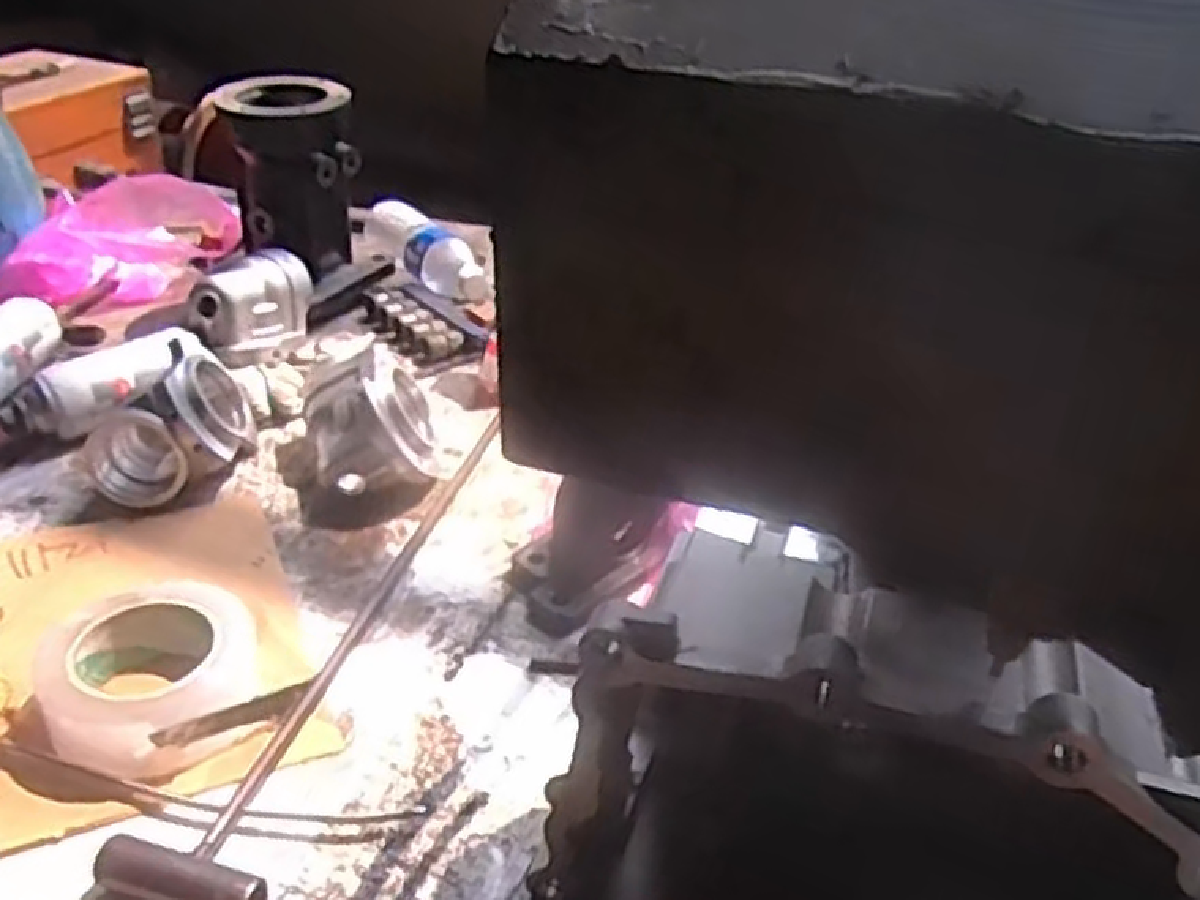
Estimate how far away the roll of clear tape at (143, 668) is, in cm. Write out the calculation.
Edge pixels: (30, 681), (258, 681)
Physical size ≈ 13.4 cm
Apparent size = 258 − 30 = 228 px
Focal length ≈ 1100 px
Distance from the camera = focal length × physical size ÷ apparent size = 1100 × 13.4 ÷ 228 = 64.6 cm
